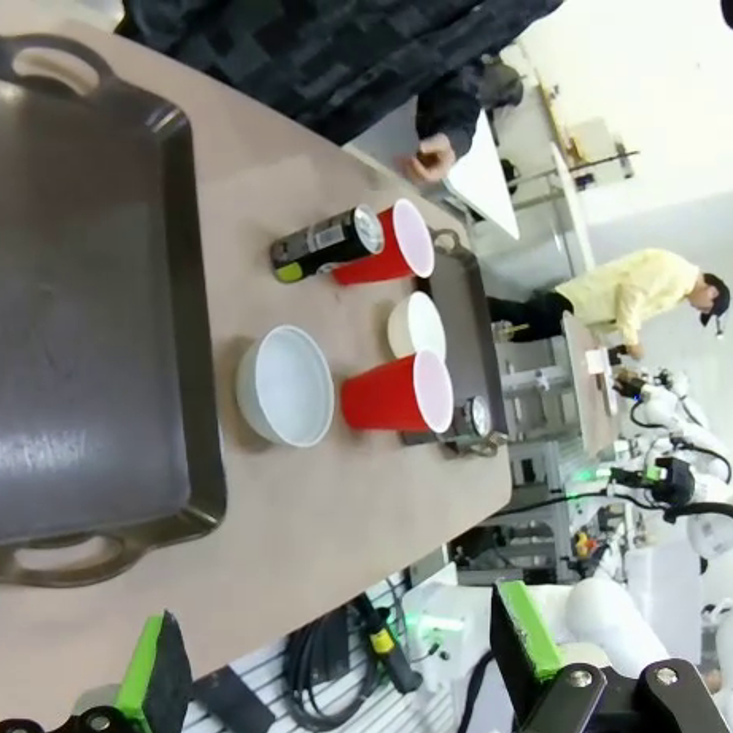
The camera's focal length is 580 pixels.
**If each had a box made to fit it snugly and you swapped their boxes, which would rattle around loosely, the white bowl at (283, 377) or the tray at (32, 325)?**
the white bowl

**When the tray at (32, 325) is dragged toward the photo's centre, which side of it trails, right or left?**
left

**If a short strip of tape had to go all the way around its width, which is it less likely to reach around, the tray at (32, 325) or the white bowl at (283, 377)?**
the tray

